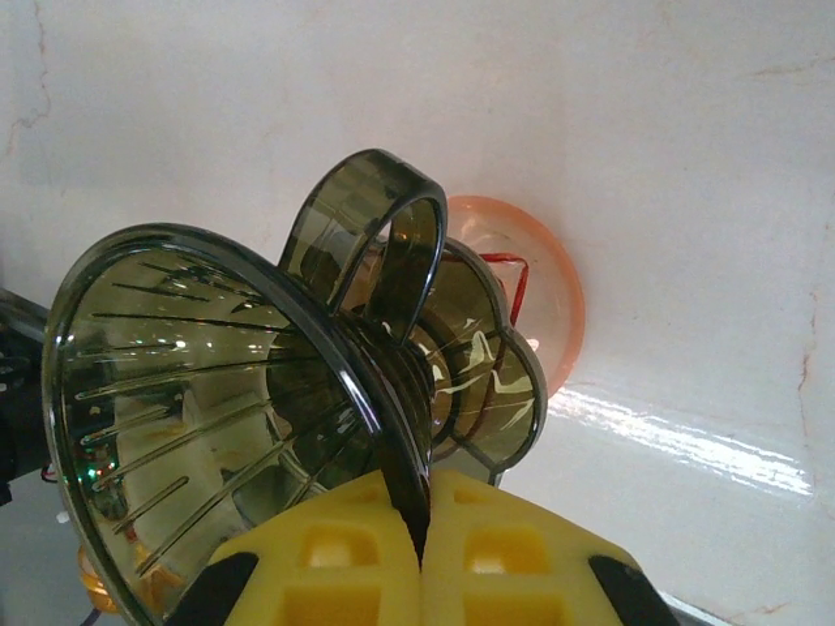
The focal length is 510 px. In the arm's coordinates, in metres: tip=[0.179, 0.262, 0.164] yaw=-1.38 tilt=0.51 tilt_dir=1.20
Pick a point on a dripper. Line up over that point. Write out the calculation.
Dripper: at (196, 378)
Going straight down, the gripper lands at: (516, 388)
Error right in the picture ≈ -0.073 m
Error up in the picture ≈ 0.007 m
Picture right, in the arm's axes = (cos(yaw), sin(yaw)) = (cos(-1.38), sin(-1.38)) = (0.190, -0.982)
Picture up, in the arm's axes = (-sin(yaw), cos(yaw)) = (0.982, 0.190)
Move = error right × picture right + error up × picture up = -0.073 × (0.190, -0.982) + 0.007 × (0.982, 0.190) = (-0.007, 0.073) m
New position = tip + move = (0.179, 0.262) + (-0.007, 0.073) = (0.172, 0.335) m
Length of the move = √((-0.007)² + 0.073²) = 0.073 m
Lined up to begin with (within 0.02 m)? 0.073 ≥ 0.02, so no
